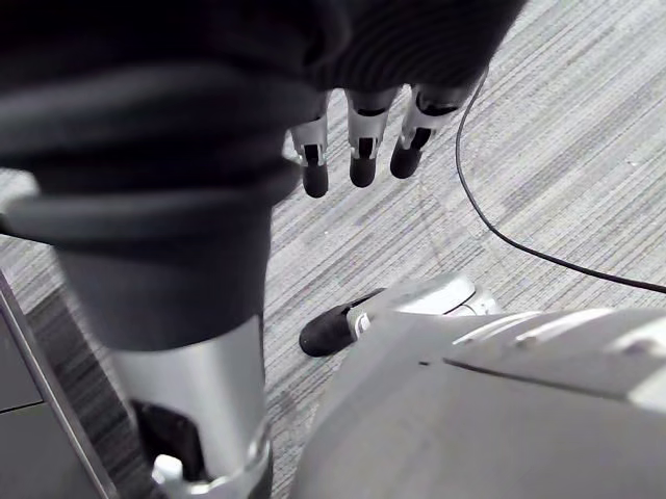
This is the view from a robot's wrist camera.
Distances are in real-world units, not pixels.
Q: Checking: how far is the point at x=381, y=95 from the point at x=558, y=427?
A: The straight-line distance between the point at x=381, y=95 and the point at x=558, y=427 is 11.2 cm.
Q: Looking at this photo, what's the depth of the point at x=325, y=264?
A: The point at x=325, y=264 is at a depth of 60.4 cm.
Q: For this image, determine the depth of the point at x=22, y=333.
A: From where the picture was taken, the point at x=22, y=333 is about 38.4 cm away.
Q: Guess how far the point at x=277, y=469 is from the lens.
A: From the lens, the point at x=277, y=469 is about 55.6 cm away.
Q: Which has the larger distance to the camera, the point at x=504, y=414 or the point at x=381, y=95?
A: Of the point at x=504, y=414 and the point at x=381, y=95, the one with the larger depth is the point at x=381, y=95.
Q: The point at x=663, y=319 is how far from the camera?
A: From the viewpoint of this photo, the point at x=663, y=319 is 9.6 cm away.
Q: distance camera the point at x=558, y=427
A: Measured from the camera, the point at x=558, y=427 is 7.7 cm away.
